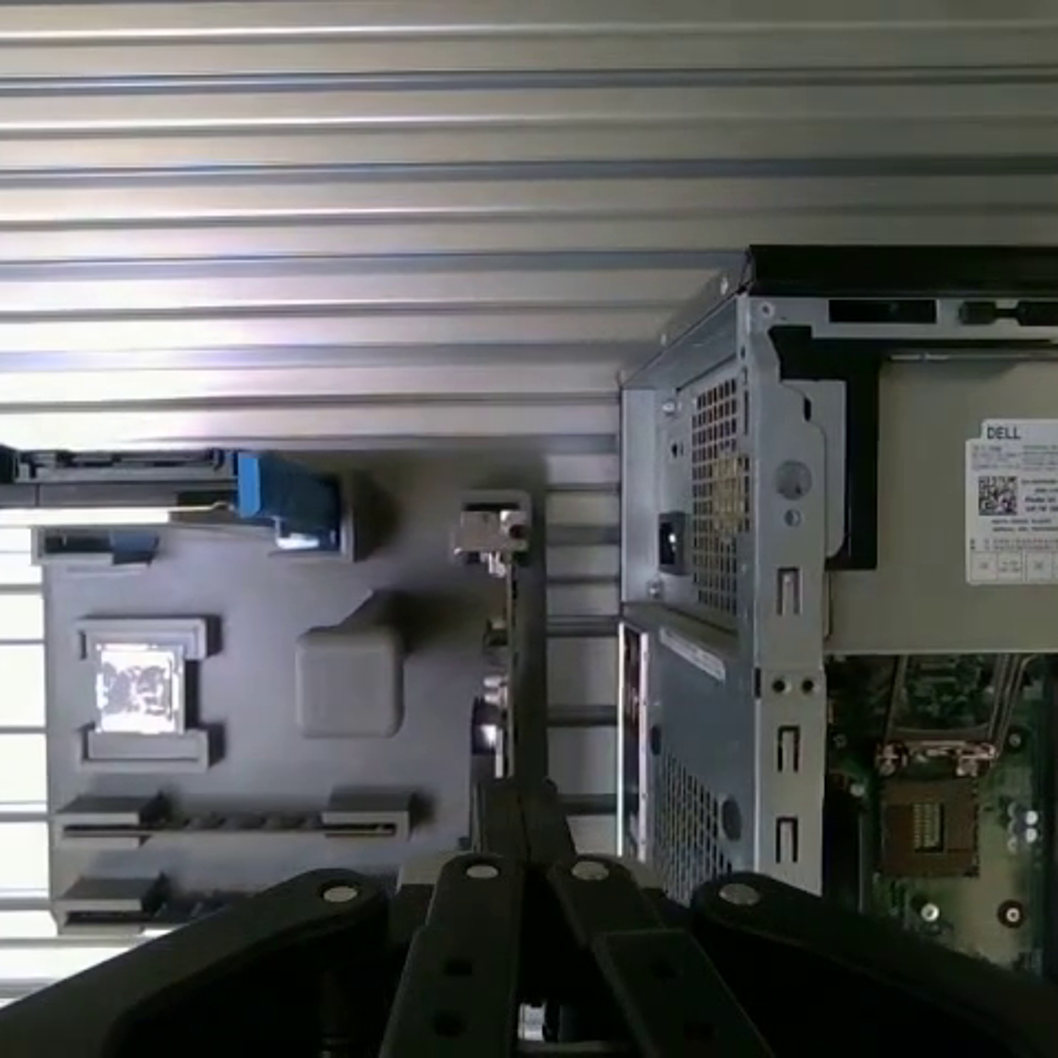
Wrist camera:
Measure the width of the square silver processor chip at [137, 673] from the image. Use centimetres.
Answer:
3.7 centimetres
